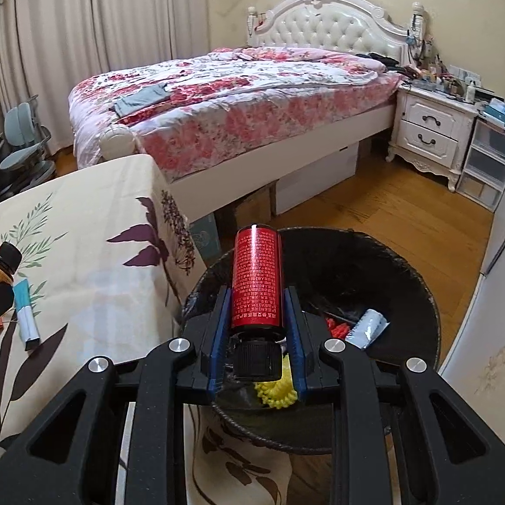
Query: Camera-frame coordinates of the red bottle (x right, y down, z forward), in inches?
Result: 0.0, 1.1, 4.2
